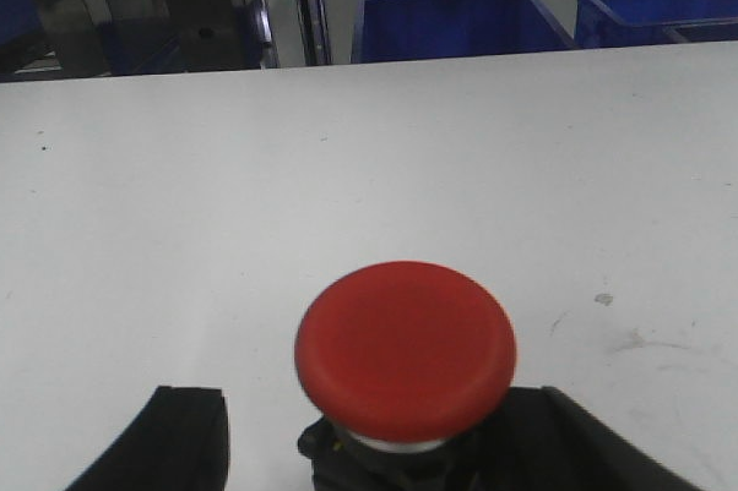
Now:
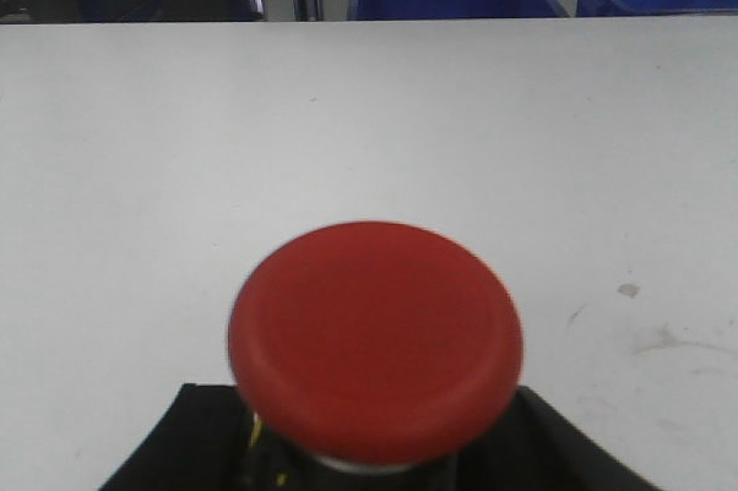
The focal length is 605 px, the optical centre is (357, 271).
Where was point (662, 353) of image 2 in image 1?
[633, 352]
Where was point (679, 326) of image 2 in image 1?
[648, 328]
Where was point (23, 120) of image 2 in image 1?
[70, 169]
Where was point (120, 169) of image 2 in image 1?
[158, 210]
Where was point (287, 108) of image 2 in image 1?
[300, 148]
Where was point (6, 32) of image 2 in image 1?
[46, 88]
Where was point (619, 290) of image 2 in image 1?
[596, 299]
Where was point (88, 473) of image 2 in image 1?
hidden
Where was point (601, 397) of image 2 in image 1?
[580, 392]
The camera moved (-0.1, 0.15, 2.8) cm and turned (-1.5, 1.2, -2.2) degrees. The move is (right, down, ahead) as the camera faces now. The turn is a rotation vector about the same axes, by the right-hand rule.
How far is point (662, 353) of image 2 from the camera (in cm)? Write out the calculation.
Same point in image 1: (633, 352)
Lens distortion: small
With the camera's turn undone = (633, 352) rotated by (1.5, -1.2, 2.2) degrees = (614, 345)
Disparity in x = 614 - 662 = -48 px
Pixels from centre = 614 - 357 = 257 px
Depth = (focal length * move right - pixels from centre * move ahead) / disparity = (605 * (-0.1) - 257 * 2.8) / (-48) = (-60.5 - 719.6) / (-48) = -780.1 / (-48) = 16.3 cm
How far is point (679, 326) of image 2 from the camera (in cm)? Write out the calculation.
Same point in image 1: (648, 328)
Lens distortion: small
With the camera's turn undone = (648, 328) rotated by (1.5, -1.2, 2.2) degrees = (630, 322)
Disparity in x = 630 - 679 = -49 px
Pixels from centre = 630 - 357 = 273 px
Depth = (focal length * move right - pixels from centre * move ahead) / disparity = (605 * (-0.1) - 273 * 2.8) / (-49) = (-60.5 - 764.4) / (-49) = -824.9 / (-49) = 16.8 cm
